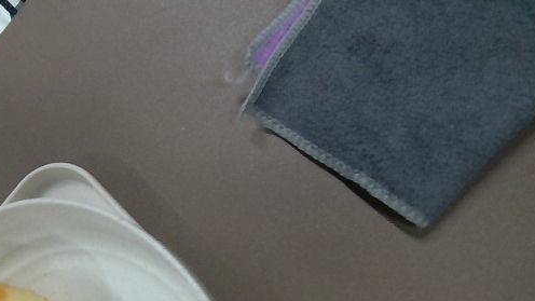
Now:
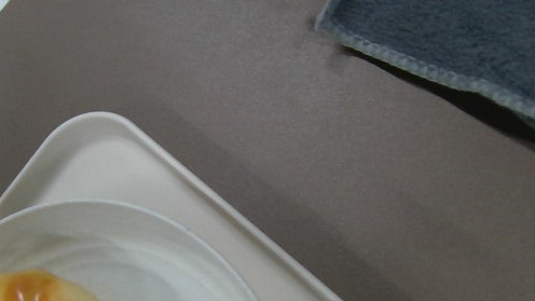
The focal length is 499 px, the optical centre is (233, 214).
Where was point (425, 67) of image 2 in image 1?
[323, 154]
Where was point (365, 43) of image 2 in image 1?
[280, 127]
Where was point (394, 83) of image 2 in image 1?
[301, 163]
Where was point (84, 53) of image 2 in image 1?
[55, 104]
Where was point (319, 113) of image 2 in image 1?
[243, 181]
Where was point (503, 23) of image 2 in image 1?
[383, 126]
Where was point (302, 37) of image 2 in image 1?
[234, 114]
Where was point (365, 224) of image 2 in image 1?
[271, 276]
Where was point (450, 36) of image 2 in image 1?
[343, 132]
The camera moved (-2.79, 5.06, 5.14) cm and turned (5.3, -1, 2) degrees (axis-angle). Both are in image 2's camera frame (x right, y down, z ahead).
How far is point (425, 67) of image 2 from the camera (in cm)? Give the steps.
Same point in image 1: (323, 154)
Lens distortion: small
Without the rotation = (323, 154) rotated by (-5.3, 1, -2) degrees = (330, 197)
Shift in y = 197 − 67 = 130 px
Pixels from centre = 197 − 214 = -17 px
Depth = (focal length × move down − pixels from centre × move ahead) ÷ shift = (499 × 5.06 − (-17) × 5.14) ÷ 130 = (2524.94 − (-87.38)) ÷ 130 = 2612.32 ÷ 130 = 20.1 cm
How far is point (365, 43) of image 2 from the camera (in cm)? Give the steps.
Same point in image 1: (280, 127)
Lens distortion: small
Without the rotation = (280, 127) rotated by (-5.3, 1, -2) degrees = (286, 172)
Shift in y = 172 − 43 = 129 px
Pixels from centre = 172 − 214 = -42 px
Depth = (focal length × move down − pixels from centre × move ahead) ÷ shift = (499 × 5.06 − (-42) × 5.14) ÷ 129 = (2524.94 − (-215.88)) ÷ 129 = 2740.82 ÷ 129 = 21.2 cm
